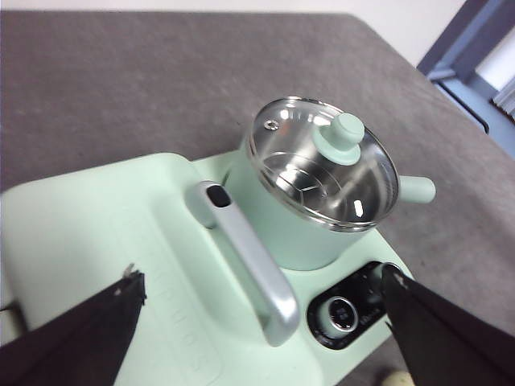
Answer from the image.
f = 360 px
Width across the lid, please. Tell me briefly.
Measured across, the lid comes to 0.10 metres.
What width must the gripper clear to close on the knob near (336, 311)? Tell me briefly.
The real width of the knob near (336, 311) is roughly 0.04 metres.
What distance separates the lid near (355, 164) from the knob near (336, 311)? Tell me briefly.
From the lid near (355, 164) to the knob near (336, 311) it is 0.14 metres.
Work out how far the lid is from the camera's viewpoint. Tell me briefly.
The lid appears at a camera distance of 0.35 metres.
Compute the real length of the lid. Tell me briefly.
The estimate for the length of the lid is 0.15 metres.
